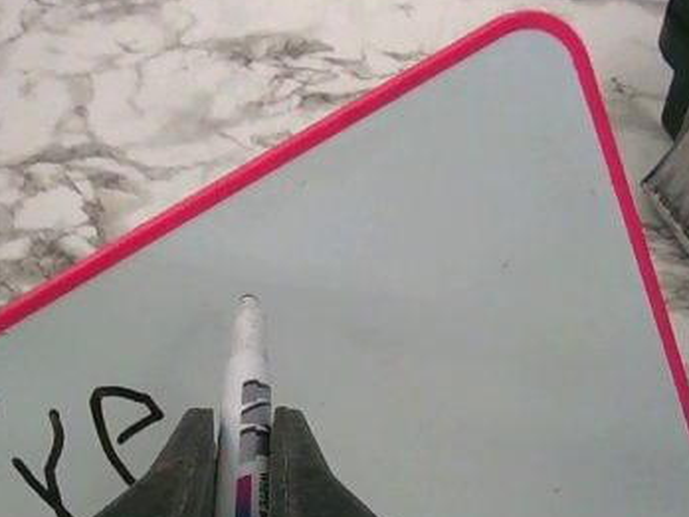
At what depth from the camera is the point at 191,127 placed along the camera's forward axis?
58.9cm

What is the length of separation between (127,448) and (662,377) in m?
0.211

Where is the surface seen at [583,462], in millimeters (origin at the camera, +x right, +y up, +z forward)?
(96, -82, 314)

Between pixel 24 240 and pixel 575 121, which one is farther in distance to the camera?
pixel 24 240

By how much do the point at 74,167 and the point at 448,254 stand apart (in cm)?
39.9

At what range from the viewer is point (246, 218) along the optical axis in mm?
241

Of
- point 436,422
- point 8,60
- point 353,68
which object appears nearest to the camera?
point 436,422

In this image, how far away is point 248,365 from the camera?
15.6cm

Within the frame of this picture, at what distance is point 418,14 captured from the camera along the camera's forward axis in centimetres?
62.5

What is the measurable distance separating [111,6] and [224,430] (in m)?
0.617

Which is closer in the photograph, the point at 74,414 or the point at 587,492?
the point at 74,414

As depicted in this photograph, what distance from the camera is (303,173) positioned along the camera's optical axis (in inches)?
9.61

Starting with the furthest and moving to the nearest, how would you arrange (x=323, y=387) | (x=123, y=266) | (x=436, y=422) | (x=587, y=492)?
1. (x=587, y=492)
2. (x=436, y=422)
3. (x=323, y=387)
4. (x=123, y=266)

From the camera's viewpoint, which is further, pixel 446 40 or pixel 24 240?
pixel 446 40

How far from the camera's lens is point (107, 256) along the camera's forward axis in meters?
0.229

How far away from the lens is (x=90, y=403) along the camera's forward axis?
0.236 metres

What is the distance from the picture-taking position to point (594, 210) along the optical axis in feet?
0.938

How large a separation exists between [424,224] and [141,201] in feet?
1.126

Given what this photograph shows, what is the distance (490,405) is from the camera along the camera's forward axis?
0.952 feet

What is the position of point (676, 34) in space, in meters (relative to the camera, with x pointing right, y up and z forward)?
(0.181, 0.122, 0.451)

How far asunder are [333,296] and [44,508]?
11.6 cm

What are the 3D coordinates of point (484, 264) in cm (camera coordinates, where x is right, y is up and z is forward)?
(4.8, -0.2, 27.5)

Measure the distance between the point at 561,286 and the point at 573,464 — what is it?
77 millimetres
